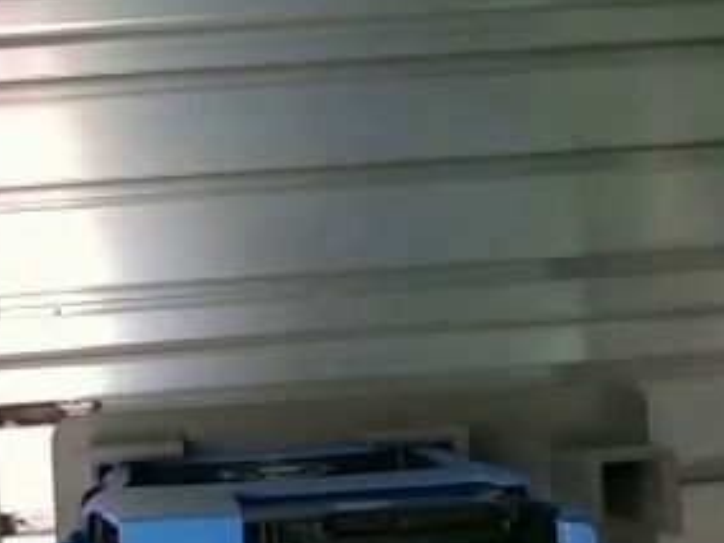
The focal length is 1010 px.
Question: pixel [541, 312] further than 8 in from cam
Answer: Yes

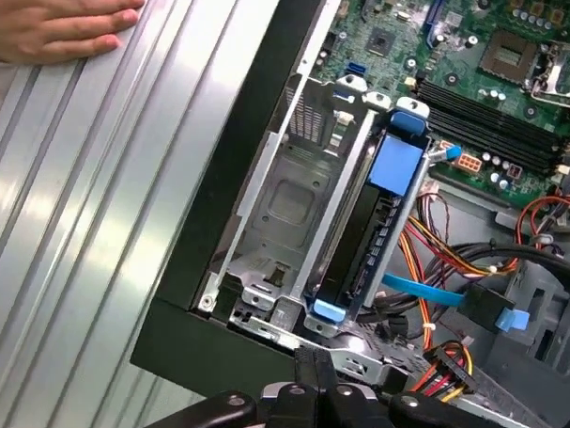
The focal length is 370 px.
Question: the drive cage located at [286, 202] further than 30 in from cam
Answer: No

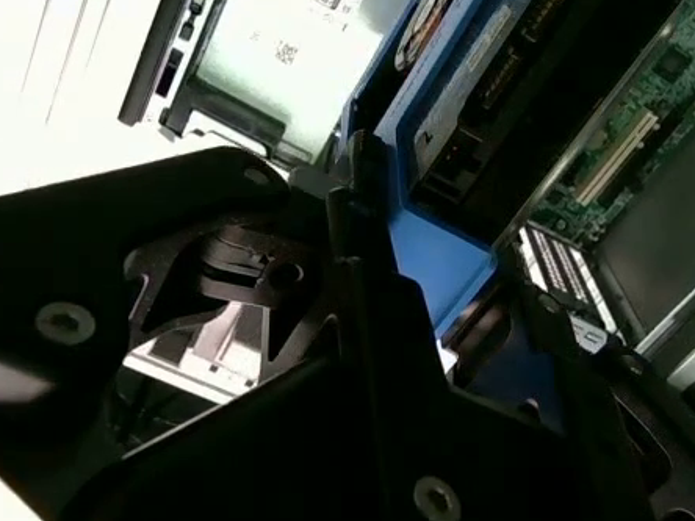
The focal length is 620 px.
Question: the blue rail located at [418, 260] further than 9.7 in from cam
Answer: No

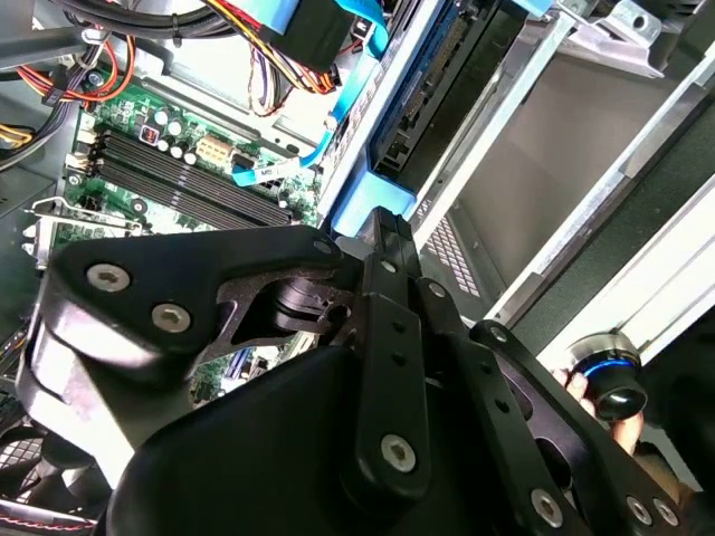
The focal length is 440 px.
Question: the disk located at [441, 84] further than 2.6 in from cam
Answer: Yes

